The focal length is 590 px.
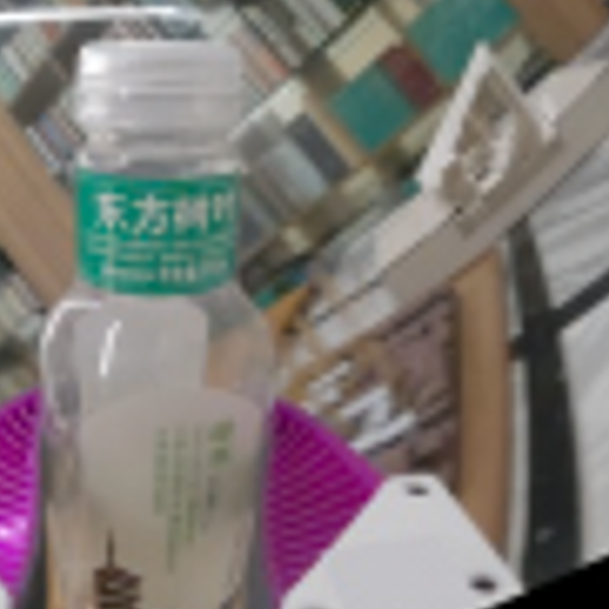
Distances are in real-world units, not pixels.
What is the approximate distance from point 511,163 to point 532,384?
469 millimetres

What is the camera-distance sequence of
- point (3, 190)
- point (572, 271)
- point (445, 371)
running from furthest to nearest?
point (3, 190) → point (572, 271) → point (445, 371)

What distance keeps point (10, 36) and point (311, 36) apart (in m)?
1.677

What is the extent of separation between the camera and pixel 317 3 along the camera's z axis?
7.217 ft

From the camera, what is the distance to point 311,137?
2463mm

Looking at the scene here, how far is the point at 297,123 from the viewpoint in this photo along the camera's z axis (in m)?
2.451

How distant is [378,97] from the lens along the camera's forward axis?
2.320 metres

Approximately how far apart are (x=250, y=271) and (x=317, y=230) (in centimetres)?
40.4

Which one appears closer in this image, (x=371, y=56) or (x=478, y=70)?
(x=478, y=70)

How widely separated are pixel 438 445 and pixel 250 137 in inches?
88.49

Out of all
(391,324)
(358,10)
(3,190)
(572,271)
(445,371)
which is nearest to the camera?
(445,371)

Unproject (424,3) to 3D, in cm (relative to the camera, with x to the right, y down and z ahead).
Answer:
(54.1, -115.3, 210.3)

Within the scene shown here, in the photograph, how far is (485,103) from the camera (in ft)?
3.133

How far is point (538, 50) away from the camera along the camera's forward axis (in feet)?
6.815

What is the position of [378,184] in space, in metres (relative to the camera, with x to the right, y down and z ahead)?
(0.326, -0.500, 2.480)

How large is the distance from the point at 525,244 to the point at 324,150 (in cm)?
177.3

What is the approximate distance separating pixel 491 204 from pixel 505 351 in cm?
36.5

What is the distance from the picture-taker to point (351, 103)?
2.358 metres

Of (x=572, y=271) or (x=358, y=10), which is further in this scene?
(x=358, y=10)

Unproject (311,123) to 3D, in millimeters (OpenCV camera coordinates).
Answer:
(43, -764, 2436)

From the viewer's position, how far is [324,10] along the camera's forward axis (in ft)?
7.239

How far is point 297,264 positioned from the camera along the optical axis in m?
2.749

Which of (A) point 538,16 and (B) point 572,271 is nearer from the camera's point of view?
(B) point 572,271
